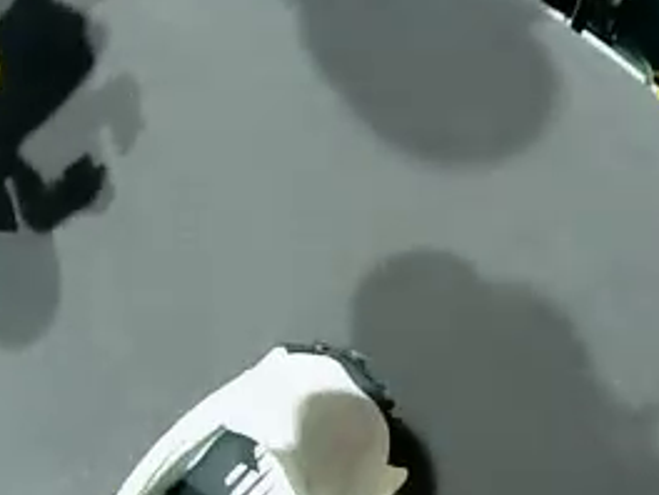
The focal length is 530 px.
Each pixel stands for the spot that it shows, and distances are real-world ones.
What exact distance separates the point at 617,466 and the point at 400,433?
0.12m

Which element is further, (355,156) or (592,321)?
(355,156)

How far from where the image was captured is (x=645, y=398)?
238 mm

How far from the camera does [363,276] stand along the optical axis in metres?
0.27

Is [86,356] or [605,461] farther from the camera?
[86,356]

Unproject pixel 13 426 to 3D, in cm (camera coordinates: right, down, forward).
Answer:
(-20.0, 9.9, 27.4)

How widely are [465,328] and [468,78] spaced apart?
0.484ft

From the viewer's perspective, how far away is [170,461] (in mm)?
181

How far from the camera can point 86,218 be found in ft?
0.99

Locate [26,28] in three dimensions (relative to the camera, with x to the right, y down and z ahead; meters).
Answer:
(-0.244, -0.194, 0.358)

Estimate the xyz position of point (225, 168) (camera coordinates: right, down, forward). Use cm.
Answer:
(-5.9, -4.6, 29.8)

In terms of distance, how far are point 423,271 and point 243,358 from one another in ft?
0.34

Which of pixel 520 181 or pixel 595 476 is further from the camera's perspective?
pixel 520 181

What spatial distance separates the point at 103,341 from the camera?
0.28m

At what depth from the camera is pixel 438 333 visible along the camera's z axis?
10.25 inches

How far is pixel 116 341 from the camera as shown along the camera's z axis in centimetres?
28.0

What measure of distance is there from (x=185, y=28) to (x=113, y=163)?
104 mm

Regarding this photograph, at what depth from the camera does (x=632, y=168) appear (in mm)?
272

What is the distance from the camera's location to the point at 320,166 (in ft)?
0.95

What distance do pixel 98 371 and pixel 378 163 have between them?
194 millimetres

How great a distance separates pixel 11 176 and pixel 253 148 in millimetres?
177
